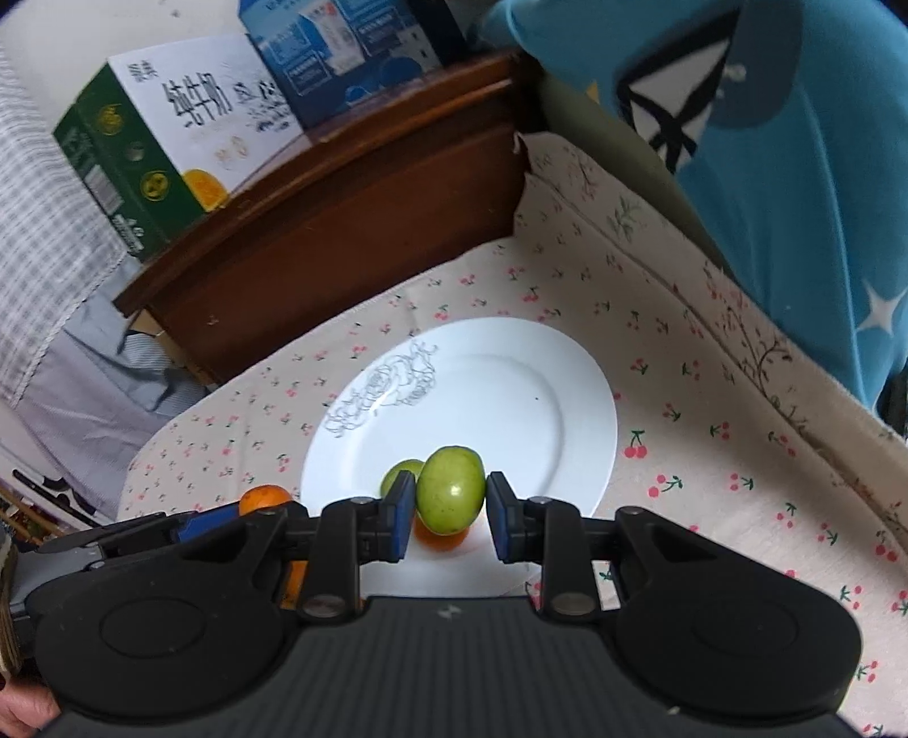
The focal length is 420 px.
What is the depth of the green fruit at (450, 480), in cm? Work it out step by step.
Physical size ≈ 3.1 cm
Opposite edges: (450, 446), (450, 534)
Apparent size = 534 - 446 = 88 px
Distance = focal length · physical size / apparent size = 420 · 3.1 / 88 = 14.8 cm
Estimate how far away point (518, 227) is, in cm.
36.3
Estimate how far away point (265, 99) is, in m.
0.440
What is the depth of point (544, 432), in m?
0.236
